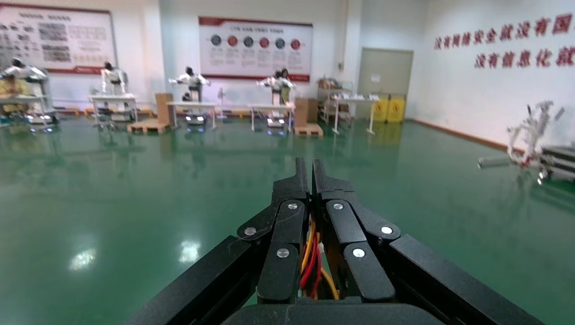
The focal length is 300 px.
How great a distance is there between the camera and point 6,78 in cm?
567.6

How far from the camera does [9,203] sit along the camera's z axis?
289.1 centimetres

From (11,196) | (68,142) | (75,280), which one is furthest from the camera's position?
(68,142)

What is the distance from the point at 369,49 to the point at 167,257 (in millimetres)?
7232

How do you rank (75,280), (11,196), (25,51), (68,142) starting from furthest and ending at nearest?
(25,51) > (68,142) > (11,196) > (75,280)

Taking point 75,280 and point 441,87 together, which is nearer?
point 75,280

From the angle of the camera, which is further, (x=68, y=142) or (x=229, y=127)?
(x=229, y=127)

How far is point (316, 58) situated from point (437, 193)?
16.565 feet

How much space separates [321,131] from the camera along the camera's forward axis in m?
7.02

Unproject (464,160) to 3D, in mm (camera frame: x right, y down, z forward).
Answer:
(3309, -102, 5584)

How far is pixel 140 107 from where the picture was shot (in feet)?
23.13

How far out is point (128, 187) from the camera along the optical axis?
3.45 meters

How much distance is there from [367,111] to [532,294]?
6.60 meters

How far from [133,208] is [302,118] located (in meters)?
4.82

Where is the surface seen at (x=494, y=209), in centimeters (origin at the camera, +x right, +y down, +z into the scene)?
(247.1, 53.3, 353.9)

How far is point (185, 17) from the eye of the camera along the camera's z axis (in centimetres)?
673.3

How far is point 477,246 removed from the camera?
2.70 m

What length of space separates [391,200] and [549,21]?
4.32m

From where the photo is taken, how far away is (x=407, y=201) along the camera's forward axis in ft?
11.88

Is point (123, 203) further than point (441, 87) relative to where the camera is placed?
No

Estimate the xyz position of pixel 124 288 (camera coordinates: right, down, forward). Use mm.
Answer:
(-1074, 801, 1902)

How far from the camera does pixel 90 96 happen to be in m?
6.29

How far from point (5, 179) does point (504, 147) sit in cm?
792.9
